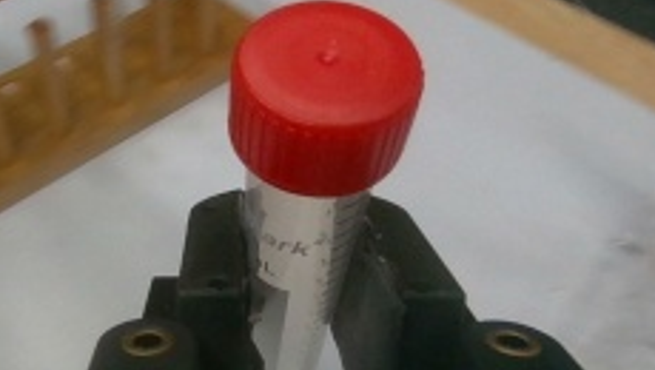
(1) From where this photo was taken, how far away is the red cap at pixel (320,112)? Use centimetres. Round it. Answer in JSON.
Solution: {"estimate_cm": 5}
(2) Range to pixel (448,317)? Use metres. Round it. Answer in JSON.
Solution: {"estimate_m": 0.08}
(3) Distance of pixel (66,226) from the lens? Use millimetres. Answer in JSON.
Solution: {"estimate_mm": 262}
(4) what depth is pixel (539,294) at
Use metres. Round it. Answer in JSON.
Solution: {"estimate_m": 0.28}
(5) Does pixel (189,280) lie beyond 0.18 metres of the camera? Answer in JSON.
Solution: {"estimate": false}
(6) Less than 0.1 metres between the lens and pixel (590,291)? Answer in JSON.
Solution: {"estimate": false}
